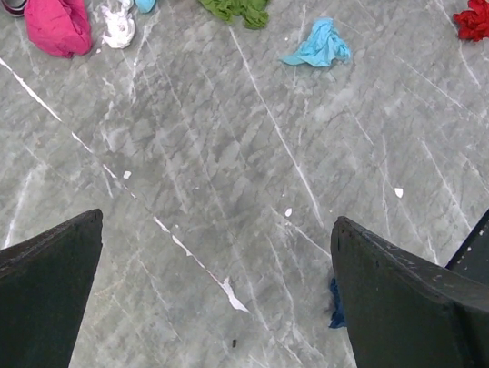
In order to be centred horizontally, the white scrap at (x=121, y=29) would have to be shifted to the right.
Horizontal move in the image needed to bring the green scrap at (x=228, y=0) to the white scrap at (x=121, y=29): left.
